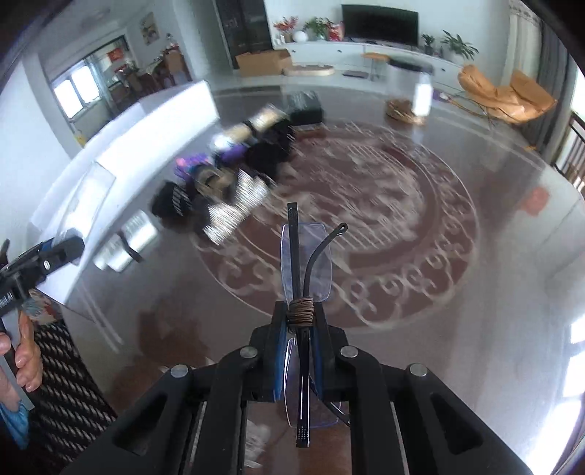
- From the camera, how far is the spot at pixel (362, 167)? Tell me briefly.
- The depth of the spot at pixel (362, 167) is 262 mm.
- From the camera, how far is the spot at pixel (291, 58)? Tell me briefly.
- The depth of the spot at pixel (291, 58) is 2116 mm.
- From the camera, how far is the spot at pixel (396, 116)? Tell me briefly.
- The depth of the spot at pixel (396, 116) is 324 mm.
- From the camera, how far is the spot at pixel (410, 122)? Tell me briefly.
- The depth of the spot at pixel (410, 122) is 318 mm.
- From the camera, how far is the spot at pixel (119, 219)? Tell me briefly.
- The depth of the spot at pixel (119, 219) is 286 mm.
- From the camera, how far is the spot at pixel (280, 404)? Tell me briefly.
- The depth of the spot at pixel (280, 404) is 141 mm.
